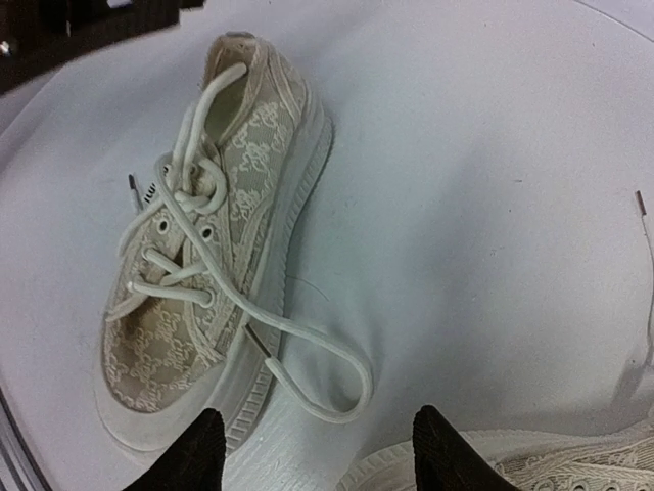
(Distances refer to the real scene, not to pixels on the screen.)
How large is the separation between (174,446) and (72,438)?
19.4 centimetres

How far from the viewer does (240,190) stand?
0.16 metres

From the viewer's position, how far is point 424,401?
0.525ft

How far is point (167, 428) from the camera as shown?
125mm

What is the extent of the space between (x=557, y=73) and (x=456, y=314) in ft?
0.77

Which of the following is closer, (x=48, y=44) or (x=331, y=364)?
(x=48, y=44)

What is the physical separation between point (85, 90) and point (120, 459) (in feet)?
1.34

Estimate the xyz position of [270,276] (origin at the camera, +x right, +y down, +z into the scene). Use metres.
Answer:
(-0.023, 0.014, 0.163)

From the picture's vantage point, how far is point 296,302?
19.3cm

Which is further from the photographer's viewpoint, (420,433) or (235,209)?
(235,209)

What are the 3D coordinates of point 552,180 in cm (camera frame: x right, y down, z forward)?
(15.3, -4.3, 19.4)

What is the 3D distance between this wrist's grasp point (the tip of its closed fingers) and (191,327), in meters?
0.08

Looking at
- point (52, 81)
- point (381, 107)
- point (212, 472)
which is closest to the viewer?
point (212, 472)

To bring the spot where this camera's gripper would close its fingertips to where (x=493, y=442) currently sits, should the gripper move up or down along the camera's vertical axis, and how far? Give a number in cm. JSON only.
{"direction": "down", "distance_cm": 3.1}

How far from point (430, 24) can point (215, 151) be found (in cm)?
25.1

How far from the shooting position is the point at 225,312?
0.14 meters

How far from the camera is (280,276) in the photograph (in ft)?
0.60

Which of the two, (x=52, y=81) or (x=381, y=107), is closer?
(x=381, y=107)

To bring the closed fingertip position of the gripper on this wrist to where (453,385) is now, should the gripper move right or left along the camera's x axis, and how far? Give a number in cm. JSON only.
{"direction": "right", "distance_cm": 6.5}

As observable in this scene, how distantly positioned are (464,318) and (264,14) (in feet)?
1.17

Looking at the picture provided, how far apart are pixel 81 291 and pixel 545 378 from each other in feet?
1.01

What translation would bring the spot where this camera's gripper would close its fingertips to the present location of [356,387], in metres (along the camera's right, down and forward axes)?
(0.016, 0.021, 0.075)

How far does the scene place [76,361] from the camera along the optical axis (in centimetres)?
20.0

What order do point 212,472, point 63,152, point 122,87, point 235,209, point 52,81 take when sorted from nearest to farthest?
point 212,472, point 235,209, point 63,152, point 122,87, point 52,81

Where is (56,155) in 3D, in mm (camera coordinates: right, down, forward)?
(-285, -97, 301)

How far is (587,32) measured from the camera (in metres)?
0.25

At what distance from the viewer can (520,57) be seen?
24.4 cm
